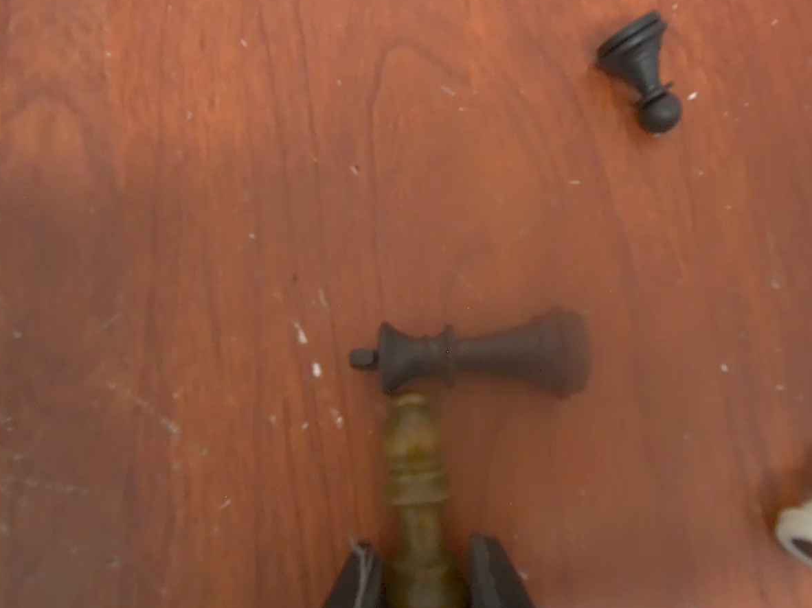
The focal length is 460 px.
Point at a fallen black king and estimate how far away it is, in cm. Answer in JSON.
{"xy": [477, 357], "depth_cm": 10.4}
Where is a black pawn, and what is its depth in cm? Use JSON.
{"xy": [640, 73], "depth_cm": 10.9}
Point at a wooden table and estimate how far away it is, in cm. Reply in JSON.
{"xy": [67, 155], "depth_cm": 10.9}
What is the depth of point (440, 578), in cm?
8.9
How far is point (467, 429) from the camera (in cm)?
10.4
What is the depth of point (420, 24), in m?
0.117
